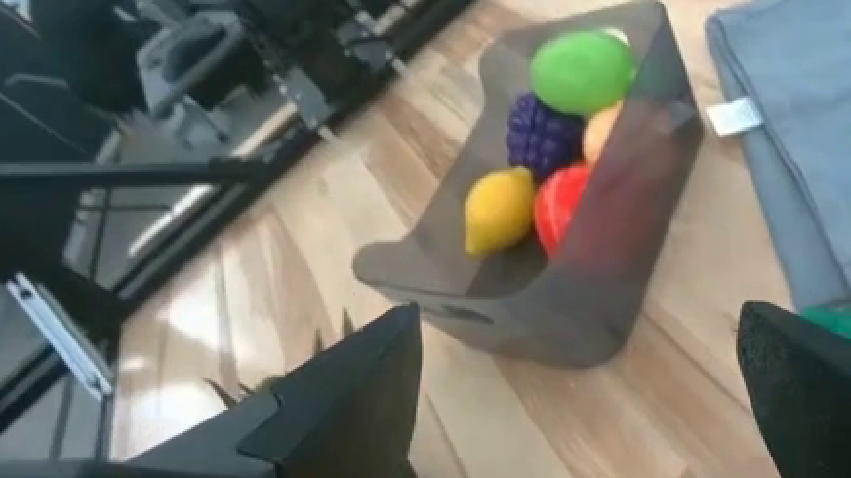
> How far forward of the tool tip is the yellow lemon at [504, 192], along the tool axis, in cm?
approx. 26.8 centimeters
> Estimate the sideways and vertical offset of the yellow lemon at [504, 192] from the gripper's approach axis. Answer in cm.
left: 2.1 centimeters / down: 6.5 centimeters
